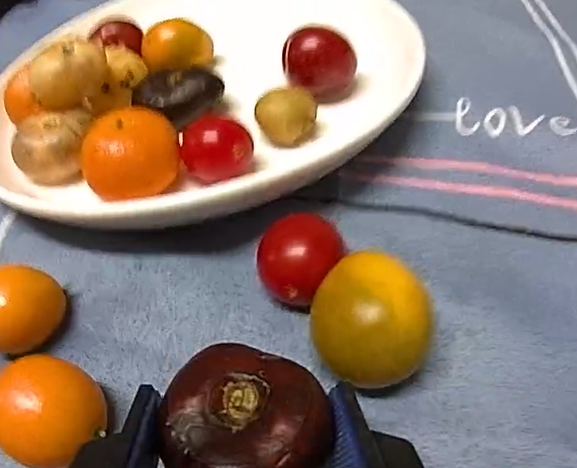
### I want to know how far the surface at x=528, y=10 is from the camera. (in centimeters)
The camera is 31.4 cm from the surface at x=528, y=10.

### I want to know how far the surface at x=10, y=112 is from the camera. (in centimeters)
The camera is 23.7 cm from the surface at x=10, y=112.

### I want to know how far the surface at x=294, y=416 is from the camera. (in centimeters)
The camera is 10.1 cm from the surface at x=294, y=416.

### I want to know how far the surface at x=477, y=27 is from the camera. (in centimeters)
The camera is 29.9 cm from the surface at x=477, y=27.

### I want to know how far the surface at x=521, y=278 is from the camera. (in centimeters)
The camera is 17.1 cm from the surface at x=521, y=278.

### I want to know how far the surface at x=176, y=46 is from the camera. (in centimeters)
The camera is 26.4 cm from the surface at x=176, y=46.

